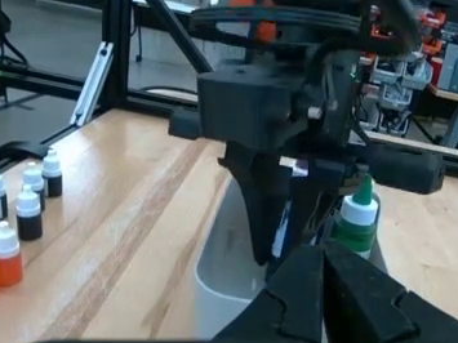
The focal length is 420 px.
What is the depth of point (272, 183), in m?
0.278
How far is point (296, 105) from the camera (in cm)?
20.1
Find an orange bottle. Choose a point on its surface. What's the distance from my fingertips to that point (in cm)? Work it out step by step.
Where the fingertips would meet: at (320, 253), depth: about 10.9 cm
Orange bottle: at (7, 253), depth: about 30.0 cm
Ahead = object depth - fingertip depth = 30.0 - 10.9 = 19.1 cm
Right of the fingertips: about -20.8 cm
Down from the fingertips: about 3.3 cm
Total distance = sqrt(ahead^2 + right^2 + down^2) = sqrt(19.1^2 + (-20.8)^2 + 3.3^2) = 28.4 cm
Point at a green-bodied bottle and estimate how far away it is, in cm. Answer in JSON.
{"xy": [356, 219], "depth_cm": 31.8}
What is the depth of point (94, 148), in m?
0.554
